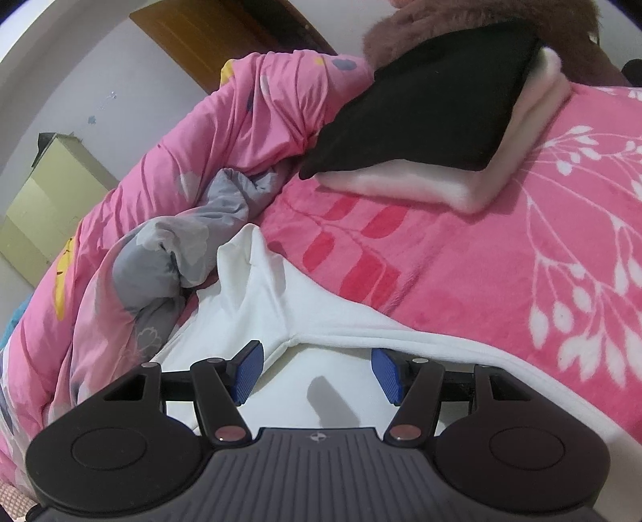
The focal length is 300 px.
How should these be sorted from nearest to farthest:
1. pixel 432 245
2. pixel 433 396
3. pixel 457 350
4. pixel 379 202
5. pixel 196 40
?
pixel 433 396 < pixel 457 350 < pixel 432 245 < pixel 379 202 < pixel 196 40

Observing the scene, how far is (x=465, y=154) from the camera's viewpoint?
0.156m

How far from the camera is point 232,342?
0.760 ft

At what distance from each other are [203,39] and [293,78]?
196.1cm

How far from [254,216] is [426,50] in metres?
0.377

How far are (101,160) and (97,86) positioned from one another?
663 millimetres

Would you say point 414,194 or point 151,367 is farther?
point 414,194

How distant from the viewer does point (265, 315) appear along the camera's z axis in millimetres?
221

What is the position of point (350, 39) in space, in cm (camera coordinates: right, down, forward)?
(18.1, -130.2, 128.0)

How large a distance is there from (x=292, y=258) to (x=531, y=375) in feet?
0.924

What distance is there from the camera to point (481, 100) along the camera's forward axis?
0.162m

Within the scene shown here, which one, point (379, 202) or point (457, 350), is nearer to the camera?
point (457, 350)

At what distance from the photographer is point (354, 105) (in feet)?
1.106

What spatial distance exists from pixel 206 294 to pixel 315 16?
1747 millimetres

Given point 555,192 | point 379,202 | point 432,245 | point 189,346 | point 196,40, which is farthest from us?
point 196,40

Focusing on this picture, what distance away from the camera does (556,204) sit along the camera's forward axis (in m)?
0.135

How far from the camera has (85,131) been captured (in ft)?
5.558

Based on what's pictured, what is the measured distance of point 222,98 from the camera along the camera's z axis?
479 millimetres

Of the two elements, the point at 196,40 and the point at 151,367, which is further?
the point at 196,40

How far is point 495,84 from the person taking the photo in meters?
0.159

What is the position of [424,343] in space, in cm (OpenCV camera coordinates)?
(4.7, 3.0, 12.4)

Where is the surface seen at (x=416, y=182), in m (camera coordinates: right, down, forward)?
(0.072, -0.068, 0.206)

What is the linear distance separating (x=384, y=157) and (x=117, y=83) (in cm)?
264.5
